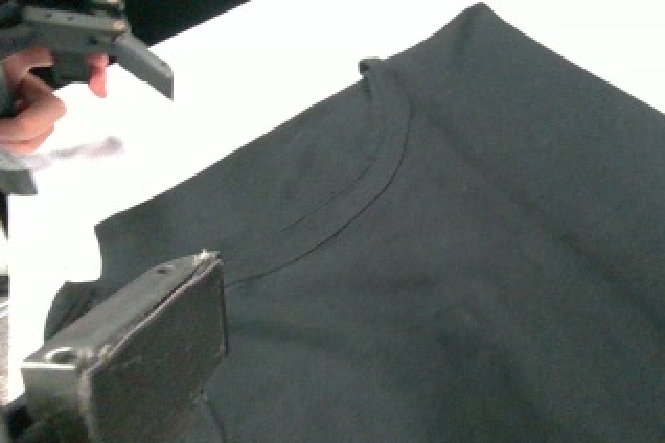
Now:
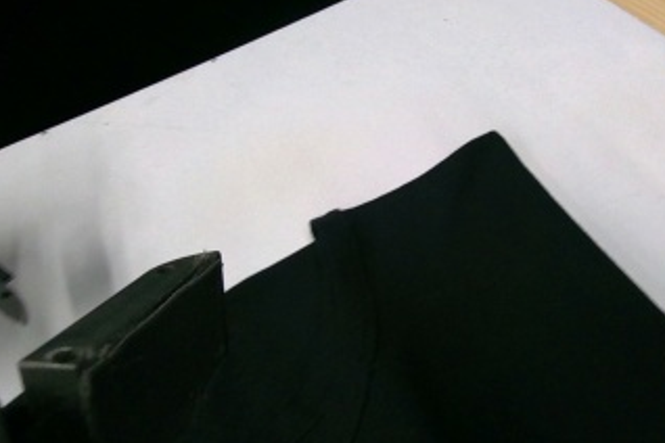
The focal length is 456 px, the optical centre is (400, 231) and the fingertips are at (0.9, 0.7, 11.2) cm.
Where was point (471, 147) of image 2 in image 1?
[464, 18]
